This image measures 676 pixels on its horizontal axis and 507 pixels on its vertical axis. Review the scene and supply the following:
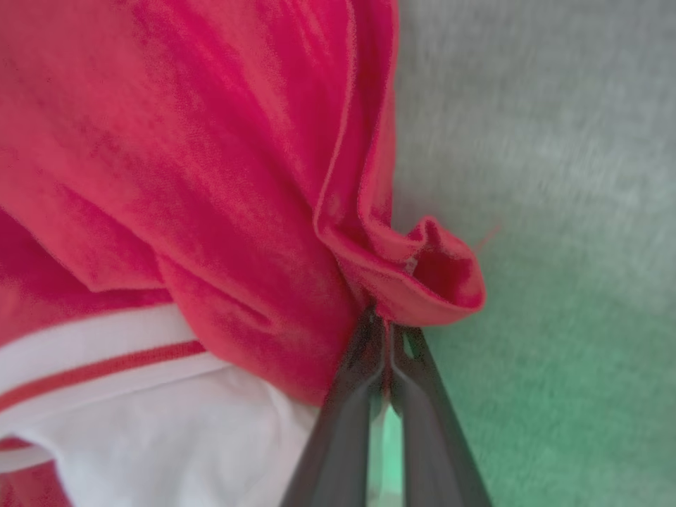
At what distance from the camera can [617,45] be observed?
0.059m

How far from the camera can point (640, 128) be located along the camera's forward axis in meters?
0.061

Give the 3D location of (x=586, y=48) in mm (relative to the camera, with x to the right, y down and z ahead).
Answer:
(48, -40, 61)

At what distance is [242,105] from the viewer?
0.092 meters

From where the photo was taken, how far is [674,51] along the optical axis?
2.16 inches

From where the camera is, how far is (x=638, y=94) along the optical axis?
5.9cm

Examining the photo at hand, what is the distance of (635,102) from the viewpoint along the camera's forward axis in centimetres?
6.0

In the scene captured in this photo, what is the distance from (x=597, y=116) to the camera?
64 mm

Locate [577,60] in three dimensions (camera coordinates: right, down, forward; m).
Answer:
(0.047, -0.038, 0.063)

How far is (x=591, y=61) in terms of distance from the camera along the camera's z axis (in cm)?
6.1

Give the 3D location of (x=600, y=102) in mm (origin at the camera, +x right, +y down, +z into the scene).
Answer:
(52, -30, 63)

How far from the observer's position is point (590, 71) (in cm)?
6.2
